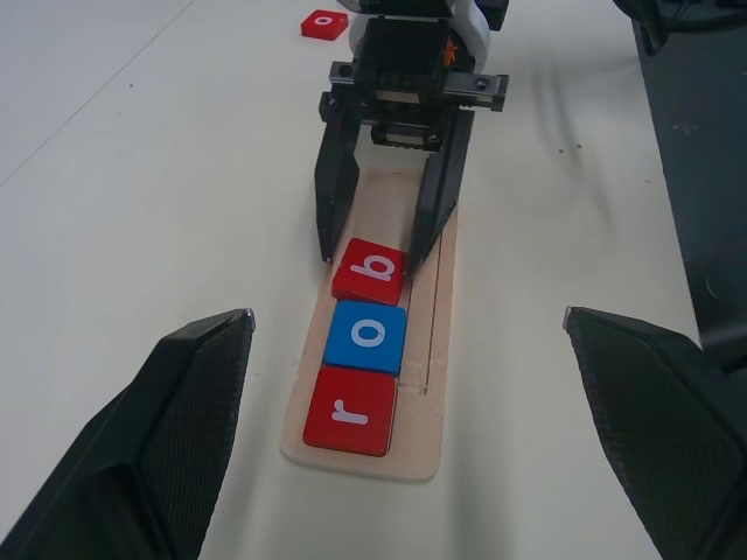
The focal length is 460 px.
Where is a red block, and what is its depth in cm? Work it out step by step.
Position in the image: (369, 274)
Endpoints: (339, 266), (403, 285)
Size in pixels = sqrt((403 - 339)**2 + (285 - 266)**2) = 67 px
Real size ~ 3.2 cm
Distance from the camera = focal length * real size / size in pixels = 460 * 3.2 / 67 = 22.0 cm
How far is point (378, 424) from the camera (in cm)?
18.2
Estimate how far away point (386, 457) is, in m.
0.178
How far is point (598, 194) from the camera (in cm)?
26.2
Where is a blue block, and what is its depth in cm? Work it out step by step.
Position in the image: (367, 331)
Endpoints: (330, 329), (403, 343)
Size in pixels = sqrt((403 - 330)**2 + (343 - 329)**2) = 74 px
Real size ~ 3.2 cm
Distance from the camera = focal length * real size / size in pixels = 460 * 3.2 / 74 = 19.9 cm
